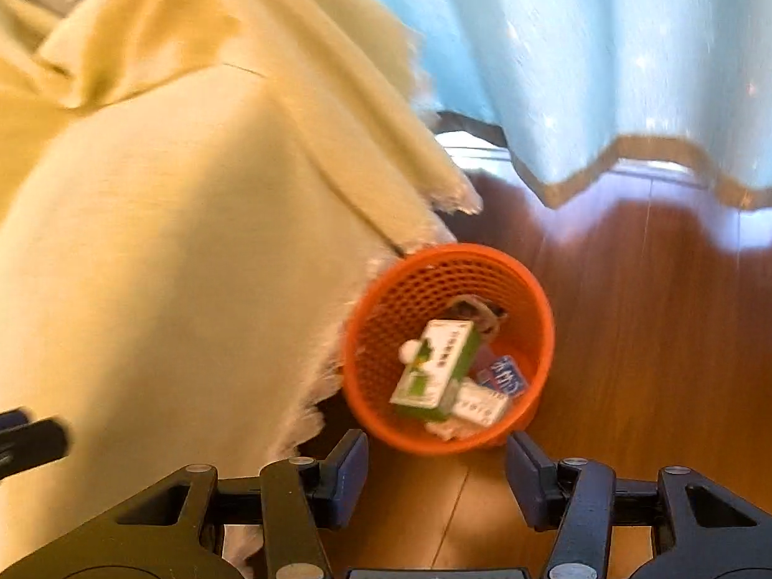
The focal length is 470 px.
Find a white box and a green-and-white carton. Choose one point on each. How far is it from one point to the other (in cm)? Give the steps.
White box: at (481, 406), depth ≈ 43.4 cm
Green-and-white carton: at (434, 372), depth ≈ 45.4 cm
Gap in the image plane ≈ 5.4 cm
Depth gap = 45.4 - 43.4 = 2.0 cm
Distance = sqrt(gap in the image plane^2 + depth gap^2) = sqrt(5.4^2 + 2.0^2) = 5.8 cm
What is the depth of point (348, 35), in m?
0.39
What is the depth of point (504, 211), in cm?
72.7
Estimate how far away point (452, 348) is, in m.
0.46
